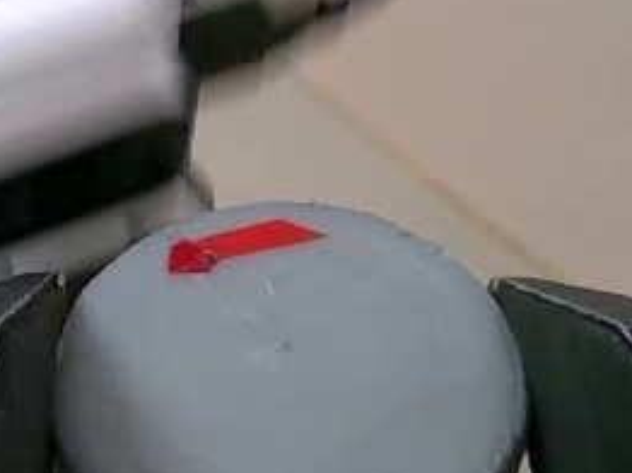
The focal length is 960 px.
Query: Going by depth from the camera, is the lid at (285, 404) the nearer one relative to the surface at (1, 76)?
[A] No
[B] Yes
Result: B
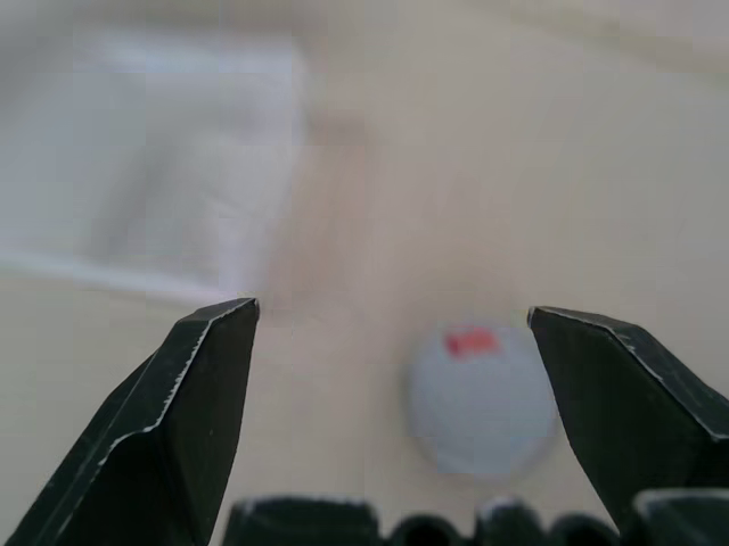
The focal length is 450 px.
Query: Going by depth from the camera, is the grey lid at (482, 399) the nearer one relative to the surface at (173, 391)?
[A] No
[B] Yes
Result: A
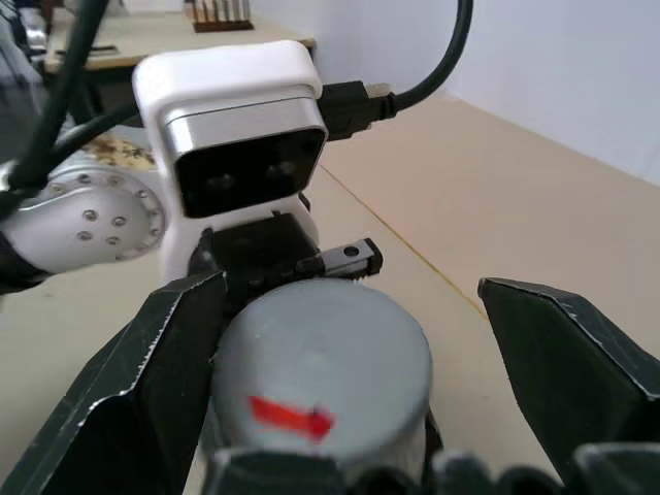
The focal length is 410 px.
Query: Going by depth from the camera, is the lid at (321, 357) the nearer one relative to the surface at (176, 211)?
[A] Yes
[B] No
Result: A
